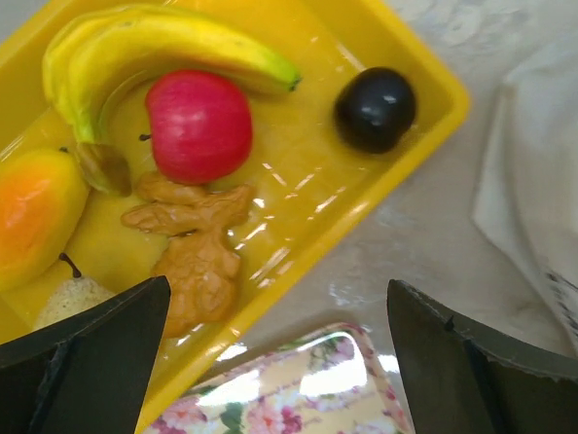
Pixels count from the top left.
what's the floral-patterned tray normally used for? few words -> serving or carrying food and drinks
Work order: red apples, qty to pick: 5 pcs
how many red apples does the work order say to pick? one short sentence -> The work order says to pick 5 pcs.
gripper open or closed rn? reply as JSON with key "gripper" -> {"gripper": "open"}
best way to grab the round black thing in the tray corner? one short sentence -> Center the fingers around its middle and close gently, since it's smooth and could roll away.
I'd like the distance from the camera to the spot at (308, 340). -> 0.304 m or so.
